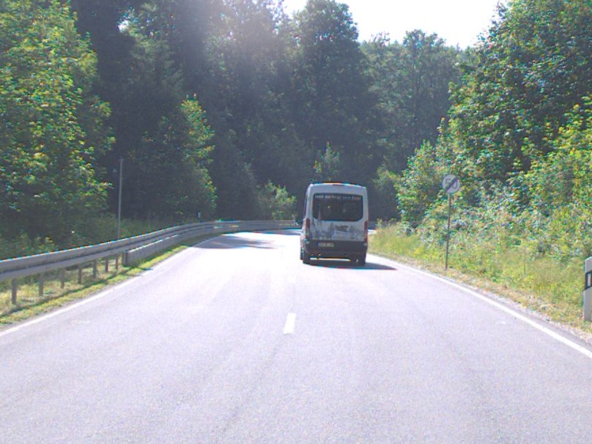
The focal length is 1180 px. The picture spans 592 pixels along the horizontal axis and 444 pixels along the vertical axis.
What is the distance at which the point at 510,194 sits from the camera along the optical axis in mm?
41779

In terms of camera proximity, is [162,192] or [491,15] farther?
[162,192]

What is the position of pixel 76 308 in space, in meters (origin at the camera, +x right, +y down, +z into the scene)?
(-3.54, 1.34, 19.91)

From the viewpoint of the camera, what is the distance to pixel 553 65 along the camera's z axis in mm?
46668

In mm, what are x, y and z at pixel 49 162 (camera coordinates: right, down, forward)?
(-8247, -1917, 41309)

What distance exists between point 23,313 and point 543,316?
26.0 feet

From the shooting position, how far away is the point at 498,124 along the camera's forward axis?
161 ft

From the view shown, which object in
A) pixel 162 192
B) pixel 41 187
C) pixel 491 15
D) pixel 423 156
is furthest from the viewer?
pixel 162 192

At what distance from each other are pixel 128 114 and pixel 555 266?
54.1m

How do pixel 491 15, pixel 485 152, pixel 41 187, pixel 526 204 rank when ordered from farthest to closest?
pixel 491 15, pixel 485 152, pixel 526 204, pixel 41 187

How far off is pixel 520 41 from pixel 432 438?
39.3 meters

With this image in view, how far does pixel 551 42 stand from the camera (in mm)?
49198

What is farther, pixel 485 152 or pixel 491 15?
pixel 491 15

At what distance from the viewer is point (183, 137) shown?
261ft

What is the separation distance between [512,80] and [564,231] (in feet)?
65.0

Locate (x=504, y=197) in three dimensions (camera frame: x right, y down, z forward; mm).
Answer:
(7663, -860, 43027)

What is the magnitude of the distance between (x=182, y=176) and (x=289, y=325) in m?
62.3

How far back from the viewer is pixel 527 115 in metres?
47.5

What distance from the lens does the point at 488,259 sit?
1352 inches

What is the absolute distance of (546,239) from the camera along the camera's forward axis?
105 feet

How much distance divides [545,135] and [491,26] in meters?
6.22

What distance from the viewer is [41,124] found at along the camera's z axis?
3961 cm
